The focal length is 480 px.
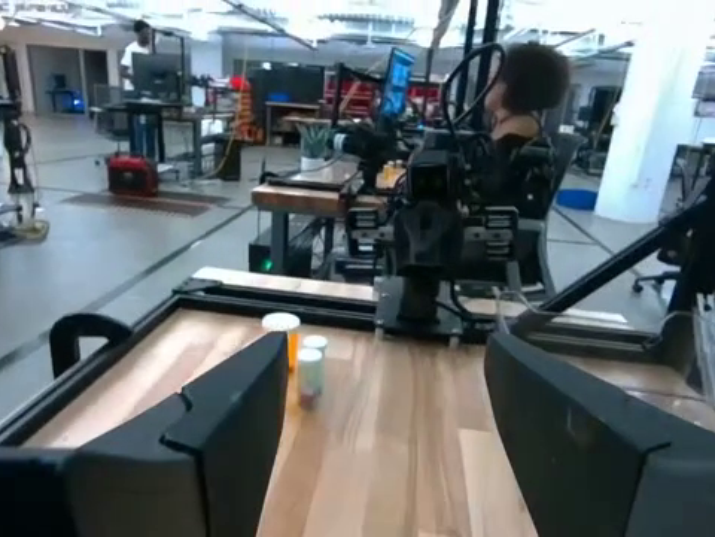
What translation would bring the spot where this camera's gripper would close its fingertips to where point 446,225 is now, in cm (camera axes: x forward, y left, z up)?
(42.0, -8.8, 6.6)

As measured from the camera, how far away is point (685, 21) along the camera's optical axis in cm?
394.7

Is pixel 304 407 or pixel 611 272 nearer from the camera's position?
pixel 304 407

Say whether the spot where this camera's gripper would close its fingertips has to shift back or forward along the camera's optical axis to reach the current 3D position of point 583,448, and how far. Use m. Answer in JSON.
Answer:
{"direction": "back", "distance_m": 0.040}

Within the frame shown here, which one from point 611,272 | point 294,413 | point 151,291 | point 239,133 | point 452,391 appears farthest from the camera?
point 239,133

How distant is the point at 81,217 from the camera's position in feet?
13.968

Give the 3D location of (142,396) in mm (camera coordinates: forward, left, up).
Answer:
(528, 239, -141)

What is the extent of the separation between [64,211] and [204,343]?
4.517m

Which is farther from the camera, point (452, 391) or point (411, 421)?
point (452, 391)

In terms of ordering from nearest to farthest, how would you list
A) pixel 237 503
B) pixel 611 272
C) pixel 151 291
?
pixel 237 503 < pixel 611 272 < pixel 151 291

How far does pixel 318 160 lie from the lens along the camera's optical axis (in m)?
2.167

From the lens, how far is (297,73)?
15.986ft

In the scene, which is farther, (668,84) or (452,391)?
(668,84)

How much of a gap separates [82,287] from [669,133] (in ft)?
15.618

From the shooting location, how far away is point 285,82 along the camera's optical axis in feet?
16.094

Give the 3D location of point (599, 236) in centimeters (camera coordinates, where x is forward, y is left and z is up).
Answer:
(416.8, -208.6, 27.6)

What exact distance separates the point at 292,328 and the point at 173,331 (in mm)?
210

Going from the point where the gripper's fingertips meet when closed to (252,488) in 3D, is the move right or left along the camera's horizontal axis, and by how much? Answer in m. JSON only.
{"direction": "left", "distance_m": 0.027}

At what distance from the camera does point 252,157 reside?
5462 millimetres

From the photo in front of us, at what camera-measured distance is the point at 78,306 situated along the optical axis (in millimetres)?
2602

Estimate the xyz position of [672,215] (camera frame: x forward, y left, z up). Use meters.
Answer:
(0.638, -0.416, 0.070)

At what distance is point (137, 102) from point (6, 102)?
1.420 metres

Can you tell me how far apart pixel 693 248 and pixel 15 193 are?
14.195 feet

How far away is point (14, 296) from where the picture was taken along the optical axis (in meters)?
2.666

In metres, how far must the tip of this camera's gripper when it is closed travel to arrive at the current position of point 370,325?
0.616

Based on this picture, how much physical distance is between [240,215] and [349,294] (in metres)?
3.949

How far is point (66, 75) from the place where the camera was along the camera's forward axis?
16.582 ft
